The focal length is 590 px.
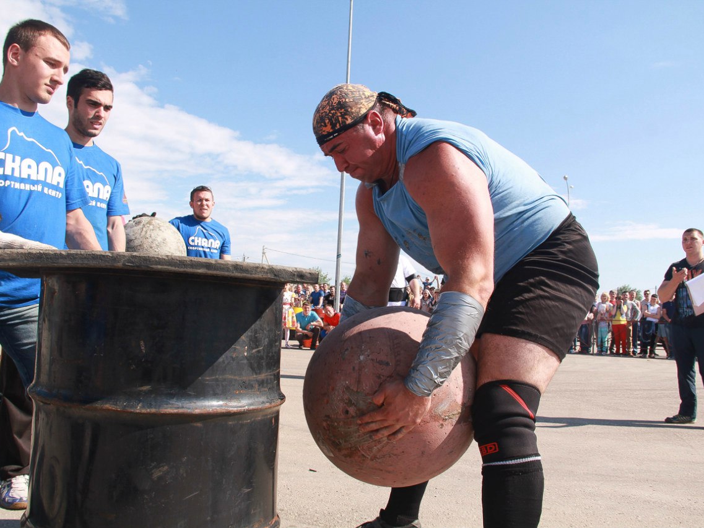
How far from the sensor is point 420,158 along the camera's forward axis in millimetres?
2291

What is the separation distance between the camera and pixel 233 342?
178 centimetres

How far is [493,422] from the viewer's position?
2.12 meters

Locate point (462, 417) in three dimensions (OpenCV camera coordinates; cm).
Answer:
(41, 57, 220)

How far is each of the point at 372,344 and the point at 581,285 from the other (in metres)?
0.94

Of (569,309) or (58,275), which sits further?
(569,309)

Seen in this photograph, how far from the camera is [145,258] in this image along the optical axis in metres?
1.57

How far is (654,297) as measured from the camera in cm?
1768

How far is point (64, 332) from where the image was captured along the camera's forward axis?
5.67 feet

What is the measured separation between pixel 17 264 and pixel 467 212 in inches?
57.2

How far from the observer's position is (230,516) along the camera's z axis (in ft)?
5.74

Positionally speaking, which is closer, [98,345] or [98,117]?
[98,345]

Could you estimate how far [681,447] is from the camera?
5.12 m

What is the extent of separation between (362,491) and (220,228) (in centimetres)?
406

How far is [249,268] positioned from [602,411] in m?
6.39

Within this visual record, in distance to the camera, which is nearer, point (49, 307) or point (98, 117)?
point (49, 307)

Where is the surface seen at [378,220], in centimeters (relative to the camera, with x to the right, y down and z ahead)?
(14, -23, 314)

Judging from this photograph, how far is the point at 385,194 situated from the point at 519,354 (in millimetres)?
935

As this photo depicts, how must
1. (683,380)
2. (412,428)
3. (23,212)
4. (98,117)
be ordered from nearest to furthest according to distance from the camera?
1. (412,428)
2. (23,212)
3. (98,117)
4. (683,380)

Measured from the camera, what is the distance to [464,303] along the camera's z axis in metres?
2.01

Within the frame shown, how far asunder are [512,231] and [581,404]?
5756mm

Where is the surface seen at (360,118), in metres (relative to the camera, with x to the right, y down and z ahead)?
(0.03, -0.62, 2.51)

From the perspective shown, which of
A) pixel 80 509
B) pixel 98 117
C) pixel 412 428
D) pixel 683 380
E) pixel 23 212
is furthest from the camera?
pixel 683 380
